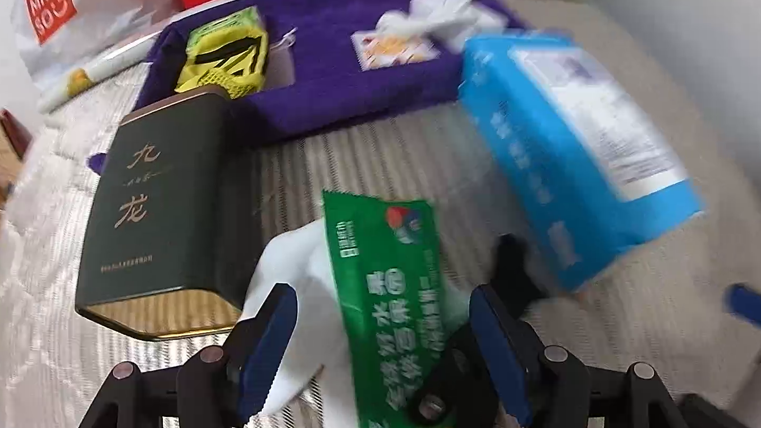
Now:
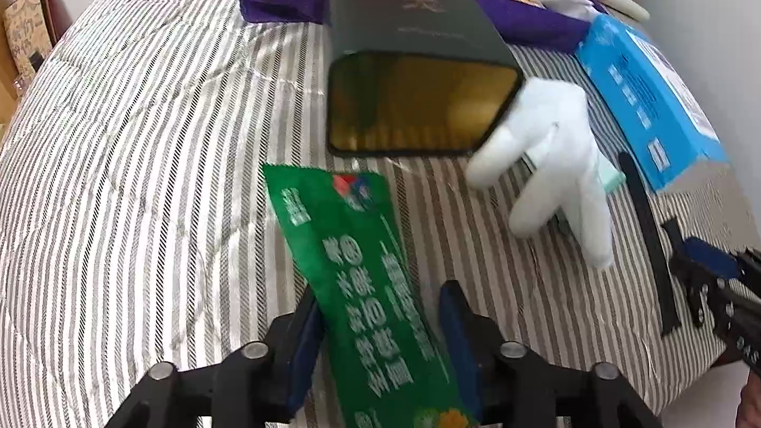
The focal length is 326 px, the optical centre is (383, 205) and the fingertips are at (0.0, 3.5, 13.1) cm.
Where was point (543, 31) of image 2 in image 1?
[391, 96]
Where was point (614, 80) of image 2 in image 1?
[498, 133]
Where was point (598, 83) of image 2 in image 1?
[487, 136]
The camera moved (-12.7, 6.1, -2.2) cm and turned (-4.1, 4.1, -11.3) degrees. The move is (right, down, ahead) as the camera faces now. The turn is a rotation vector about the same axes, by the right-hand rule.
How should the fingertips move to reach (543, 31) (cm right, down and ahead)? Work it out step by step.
In image 1: (391, 96)
Lens distortion: too large to triangulate
Depth by eye: about 21.9 cm
Right of the camera: about 13.3 cm
Down from the camera: about -14.5 cm
Offset = (right, down, depth) - fingertips = (13.3, -14.5, 21.9) - (0.0, 3.5, 13.1) = (13.3, -18.0, 8.8) cm
Would the fingertips close on that exact spot? no
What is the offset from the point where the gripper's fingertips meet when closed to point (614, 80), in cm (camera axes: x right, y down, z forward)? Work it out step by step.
In image 1: (498, 133)
Lens distortion: too large to triangulate
Depth by eye: about 20.4 cm
Right of the camera: about 19.1 cm
Down from the camera: about -10.4 cm
Offset = (right, down, depth) - fingertips = (19.1, -10.4, 20.4) - (0.0, 3.5, 13.1) = (19.1, -13.9, 7.3) cm
Would the fingertips close on that exact spot? no
